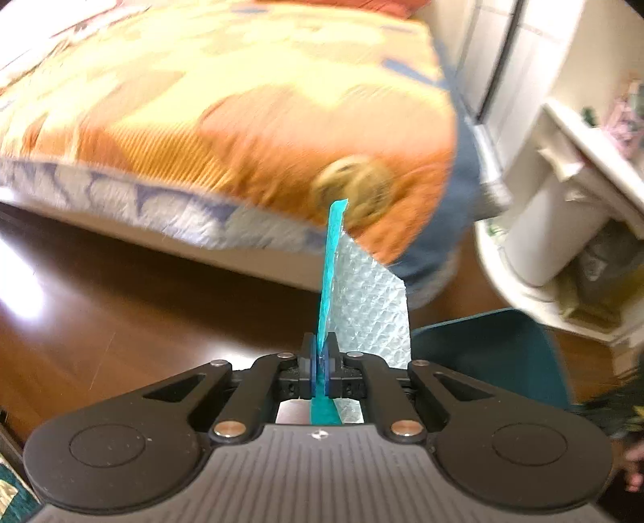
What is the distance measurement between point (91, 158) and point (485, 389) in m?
0.432

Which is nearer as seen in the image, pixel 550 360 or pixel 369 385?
pixel 369 385

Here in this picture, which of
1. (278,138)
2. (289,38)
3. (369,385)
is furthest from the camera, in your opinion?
(289,38)

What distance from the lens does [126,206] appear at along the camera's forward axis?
0.324 meters

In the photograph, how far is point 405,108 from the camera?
0.301 metres

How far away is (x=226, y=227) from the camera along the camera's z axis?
30.9 cm

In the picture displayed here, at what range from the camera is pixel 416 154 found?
0.260 meters

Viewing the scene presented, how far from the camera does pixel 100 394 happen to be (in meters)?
0.446

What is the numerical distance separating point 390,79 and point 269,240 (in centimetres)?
28.3

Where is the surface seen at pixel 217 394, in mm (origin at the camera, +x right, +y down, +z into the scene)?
(-29, 37, 78)

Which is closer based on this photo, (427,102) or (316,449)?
(316,449)

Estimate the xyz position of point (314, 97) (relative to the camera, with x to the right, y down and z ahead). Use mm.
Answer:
(-4, -189, 297)

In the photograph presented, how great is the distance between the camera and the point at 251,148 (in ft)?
0.849

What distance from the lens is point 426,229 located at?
10.88 inches

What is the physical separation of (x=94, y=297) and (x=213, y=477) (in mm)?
722

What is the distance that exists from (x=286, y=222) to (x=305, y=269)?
0.089 meters

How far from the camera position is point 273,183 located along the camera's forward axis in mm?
266

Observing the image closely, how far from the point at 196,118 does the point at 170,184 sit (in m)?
0.077

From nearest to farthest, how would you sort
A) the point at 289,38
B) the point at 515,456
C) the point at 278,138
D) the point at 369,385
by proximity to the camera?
the point at 515,456, the point at 369,385, the point at 278,138, the point at 289,38

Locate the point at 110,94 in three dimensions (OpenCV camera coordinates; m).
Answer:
(-0.320, -0.266, 0.321)

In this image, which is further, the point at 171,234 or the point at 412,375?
the point at 171,234

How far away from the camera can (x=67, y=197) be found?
1.112 feet

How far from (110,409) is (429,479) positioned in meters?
0.074
